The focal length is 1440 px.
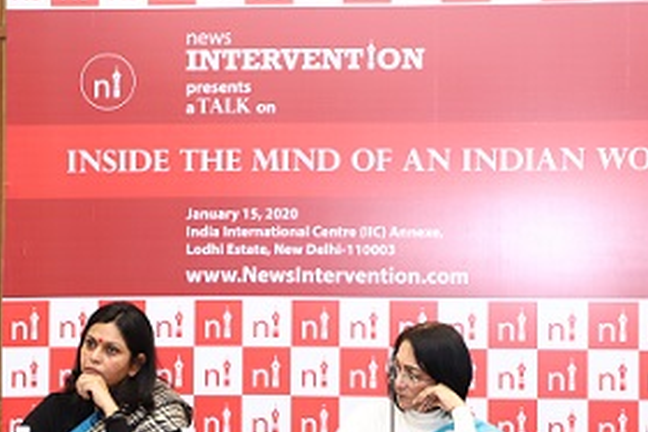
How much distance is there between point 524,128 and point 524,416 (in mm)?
938

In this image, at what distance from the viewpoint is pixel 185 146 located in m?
4.80

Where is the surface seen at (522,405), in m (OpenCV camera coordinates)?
(0.65, 0.62, 4.68)

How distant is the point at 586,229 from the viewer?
4.68 m

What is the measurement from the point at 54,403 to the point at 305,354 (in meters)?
1.17

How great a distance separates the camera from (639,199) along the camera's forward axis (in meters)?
4.66

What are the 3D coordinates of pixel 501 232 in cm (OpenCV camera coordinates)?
(58, 5, 471)

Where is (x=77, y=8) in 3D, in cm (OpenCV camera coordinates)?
(-82, -69, 485)

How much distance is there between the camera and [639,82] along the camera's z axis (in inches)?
184

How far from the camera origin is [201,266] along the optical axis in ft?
15.7

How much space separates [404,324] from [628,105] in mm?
1012

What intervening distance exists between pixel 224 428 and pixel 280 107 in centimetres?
107

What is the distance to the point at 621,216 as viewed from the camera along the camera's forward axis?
15.3ft

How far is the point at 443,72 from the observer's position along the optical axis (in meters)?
4.73

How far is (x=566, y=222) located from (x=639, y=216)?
0.24 metres

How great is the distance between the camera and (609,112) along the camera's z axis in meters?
4.67

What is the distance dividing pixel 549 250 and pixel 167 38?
1445 mm

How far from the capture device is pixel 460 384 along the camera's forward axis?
350cm
